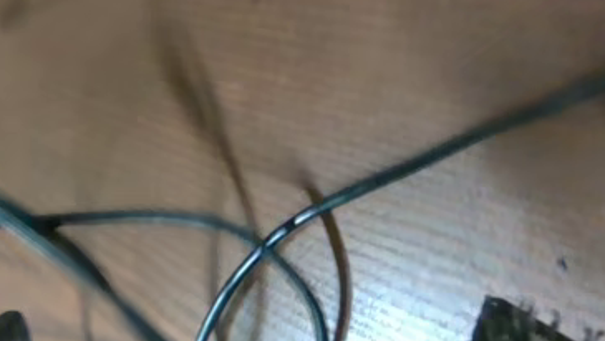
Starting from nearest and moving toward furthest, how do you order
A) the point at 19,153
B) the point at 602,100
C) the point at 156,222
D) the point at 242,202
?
1. the point at 602,100
2. the point at 242,202
3. the point at 156,222
4. the point at 19,153

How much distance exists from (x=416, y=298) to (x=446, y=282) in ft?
0.038

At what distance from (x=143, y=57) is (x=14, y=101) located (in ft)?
0.360

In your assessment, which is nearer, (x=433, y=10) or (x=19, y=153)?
(x=433, y=10)

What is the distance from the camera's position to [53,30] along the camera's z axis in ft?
0.929

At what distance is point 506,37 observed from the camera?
0.171 m

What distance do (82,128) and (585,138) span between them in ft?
0.726

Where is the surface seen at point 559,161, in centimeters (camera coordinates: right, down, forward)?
(7.3, -0.3, 16.3)

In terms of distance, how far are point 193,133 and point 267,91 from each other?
41 millimetres

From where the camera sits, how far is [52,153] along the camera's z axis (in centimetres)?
28.0

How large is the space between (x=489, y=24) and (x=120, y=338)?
20.5 centimetres

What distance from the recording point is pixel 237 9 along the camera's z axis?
0.726ft

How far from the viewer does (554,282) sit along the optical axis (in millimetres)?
162

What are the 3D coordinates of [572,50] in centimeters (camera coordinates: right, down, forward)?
(7.6, -3.4, 16.3)

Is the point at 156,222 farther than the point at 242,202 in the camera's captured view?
Yes

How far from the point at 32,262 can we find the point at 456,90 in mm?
239

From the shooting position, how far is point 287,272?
0.671 ft

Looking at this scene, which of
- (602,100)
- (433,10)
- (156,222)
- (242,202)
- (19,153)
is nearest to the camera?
(602,100)

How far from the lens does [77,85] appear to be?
27.1cm

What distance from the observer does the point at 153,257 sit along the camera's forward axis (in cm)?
23.9

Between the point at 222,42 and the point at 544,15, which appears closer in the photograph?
the point at 544,15

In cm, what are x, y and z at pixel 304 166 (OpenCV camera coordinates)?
(0.0, -0.2, 20.3)

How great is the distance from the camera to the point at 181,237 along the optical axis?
231 mm
